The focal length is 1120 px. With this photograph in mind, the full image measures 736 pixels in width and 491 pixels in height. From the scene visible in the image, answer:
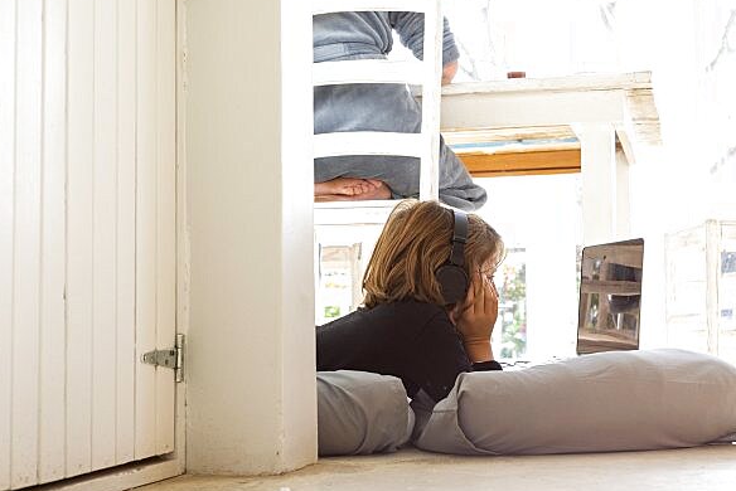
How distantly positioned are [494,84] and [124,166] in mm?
1372

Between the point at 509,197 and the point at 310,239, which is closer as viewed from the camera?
the point at 310,239

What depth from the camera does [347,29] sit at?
9.48ft

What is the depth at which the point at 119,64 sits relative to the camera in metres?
1.61

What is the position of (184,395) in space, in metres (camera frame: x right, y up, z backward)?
(-0.29, -0.24, -1.79)

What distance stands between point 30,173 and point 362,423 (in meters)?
0.84

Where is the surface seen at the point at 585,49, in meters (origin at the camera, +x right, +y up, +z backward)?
(0.99, 0.89, -5.03)

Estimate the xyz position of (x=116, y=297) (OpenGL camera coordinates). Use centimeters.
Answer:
(-35, -7, -158)

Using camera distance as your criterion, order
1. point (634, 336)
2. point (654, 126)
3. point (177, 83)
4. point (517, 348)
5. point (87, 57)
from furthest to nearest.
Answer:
1. point (517, 348)
2. point (654, 126)
3. point (634, 336)
4. point (177, 83)
5. point (87, 57)

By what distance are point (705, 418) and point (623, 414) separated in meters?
0.16

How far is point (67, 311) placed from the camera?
4.78ft

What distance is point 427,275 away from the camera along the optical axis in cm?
220

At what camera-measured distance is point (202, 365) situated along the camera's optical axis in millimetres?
1794

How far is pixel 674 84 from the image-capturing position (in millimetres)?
4767

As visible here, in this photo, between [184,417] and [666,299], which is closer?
[184,417]

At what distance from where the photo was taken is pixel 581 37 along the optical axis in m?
5.04

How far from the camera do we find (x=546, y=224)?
4976 mm

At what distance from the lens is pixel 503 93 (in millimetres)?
2808

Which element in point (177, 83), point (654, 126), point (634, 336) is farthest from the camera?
point (654, 126)

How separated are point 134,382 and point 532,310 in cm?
349

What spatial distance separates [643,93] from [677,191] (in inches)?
84.8

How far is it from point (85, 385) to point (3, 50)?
45cm

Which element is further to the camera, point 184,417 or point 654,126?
point 654,126
